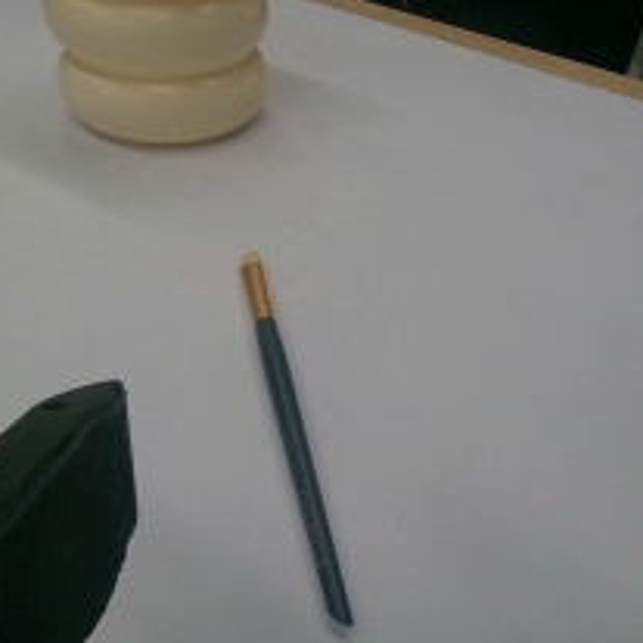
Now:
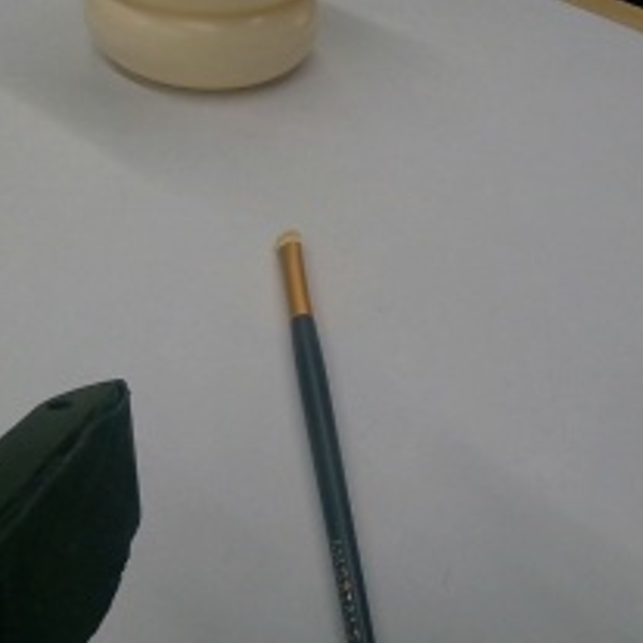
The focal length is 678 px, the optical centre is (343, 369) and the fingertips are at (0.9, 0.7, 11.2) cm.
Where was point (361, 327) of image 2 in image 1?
[320, 332]
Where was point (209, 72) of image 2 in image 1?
[172, 129]
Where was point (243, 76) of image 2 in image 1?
[203, 130]
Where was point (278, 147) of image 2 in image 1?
[236, 187]
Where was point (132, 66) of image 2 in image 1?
[103, 128]
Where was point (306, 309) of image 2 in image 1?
[270, 319]
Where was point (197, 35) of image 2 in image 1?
[160, 97]
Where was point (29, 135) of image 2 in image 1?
[13, 189]
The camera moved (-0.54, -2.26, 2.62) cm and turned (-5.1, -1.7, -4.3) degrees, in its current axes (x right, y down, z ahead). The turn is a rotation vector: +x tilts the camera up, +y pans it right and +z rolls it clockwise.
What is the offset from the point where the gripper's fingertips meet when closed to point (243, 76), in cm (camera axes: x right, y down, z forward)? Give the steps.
Same point in image 1: (203, 130)
Lens distortion: small
Corrected for the turn = (203, 130) rotated by (5.1, 1.7, 4.3) degrees = (240, 52)
Parallax in y = 52 − 76 = -24 px
Pixels from centre = 52 − 369 = -317 px
Depth = (focal length × move down − pixels from centre × move ahead) ÷ parallax = (678 × (-2.26) − (-317) × 2.62) ÷ (-24) = (-1532.28 − (-830.54)) ÷ (-24) = -701.74 ÷ (-24) = 29.2 cm
Right of the camera = (x − centre x) × depth ÷ focal length = (243 − 343) × 29.2 ÷ 678 = -4.3 cm
Down from the camera = (y − centre y) × depth ÷ focal length = (76 − 369) × 29.2 ÷ 678 = -12.6 cm
Offset = (right, down, depth) − fingertips = (-4.3, -12.6, 29.2) − (0.9, 0.7, 11.2) = (-5.2, -13.3, 18.0) cm
Is that point where the fingertips would close? no
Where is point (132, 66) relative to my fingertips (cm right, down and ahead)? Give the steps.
Same point in image 1: (103, 128)
Lens distortion: small
Corrected for the turn = (103, 128) rotated by (5.1, 1.7, 4.3) degrees = (138, 43)
Parallax in y = 43 − 66 = -23 px
Pixels from centre = 43 − 369 = -326 px
Depth = (focal length × move down − pixels from centre × move ahead) ÷ parallax = (678 × (-2.26) − (-326) × 2.62) ÷ (-23) = (-1532.28 − (-854.12)) ÷ (-23) = -678.16 ÷ (-23) = 29.5 cm
Right of the camera = (x − centre x) × depth ÷ focal length = (132 − 343) × 29.5 ÷ 678 = -9.2 cm
Down from the camera = (y − centre y) × depth ÷ focal length = (66 − 369) × 29.5 ÷ 678 = -13.2 cm
Offset = (right, down, depth) − fingertips = (-9.2, -13.2, 29.5) − (0.9, 0.7, 11.2) = (-10.1, -13.9, 18.3) cm
Is that point where the fingertips would close? no
